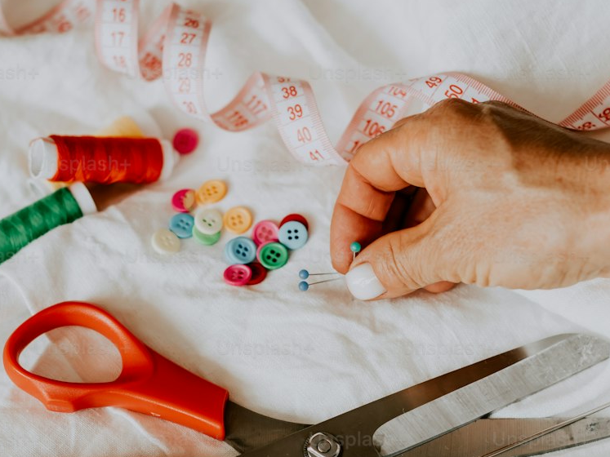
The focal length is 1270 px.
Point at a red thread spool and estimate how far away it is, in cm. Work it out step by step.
Position in the image: (100, 158)
Edges: (29, 157), (176, 158)
Apparent span = sqrt((176 - 29)**2 + (158 - 157)**2) = 147 px
Real span ~ 5.2 cm
Depth = focal length * real span / apparent span = 1270 * 5.2 / 147 = 44.9 cm
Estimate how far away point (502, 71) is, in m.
0.442
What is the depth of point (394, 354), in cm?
41.9
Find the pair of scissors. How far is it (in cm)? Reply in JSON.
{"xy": [264, 439], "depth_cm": 40.2}
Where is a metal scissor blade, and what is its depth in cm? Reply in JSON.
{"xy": [418, 414], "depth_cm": 39.9}
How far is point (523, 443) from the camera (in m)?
0.399
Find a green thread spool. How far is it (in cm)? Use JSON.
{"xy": [28, 224], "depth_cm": 45.1}
